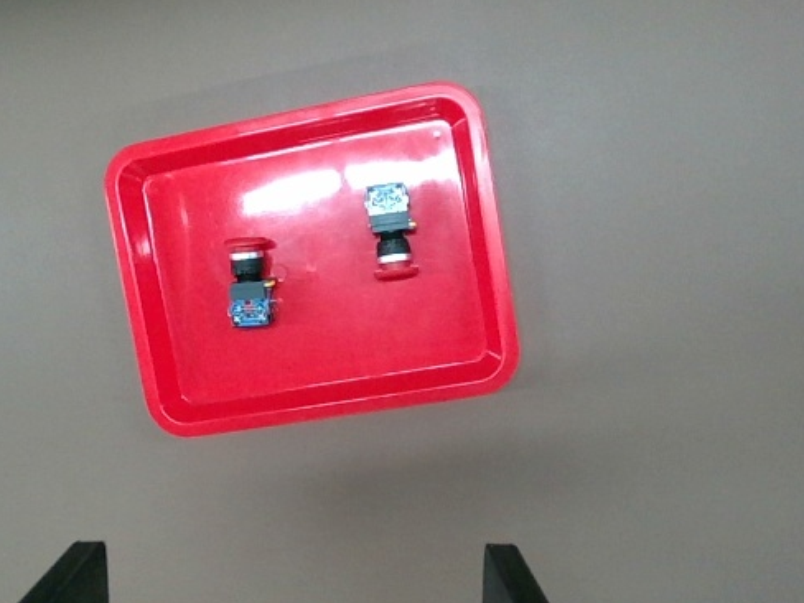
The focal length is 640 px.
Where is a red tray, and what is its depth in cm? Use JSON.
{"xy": [353, 343], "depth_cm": 57.8}
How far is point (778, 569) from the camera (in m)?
0.554
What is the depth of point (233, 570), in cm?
61.3
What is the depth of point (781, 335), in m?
0.536
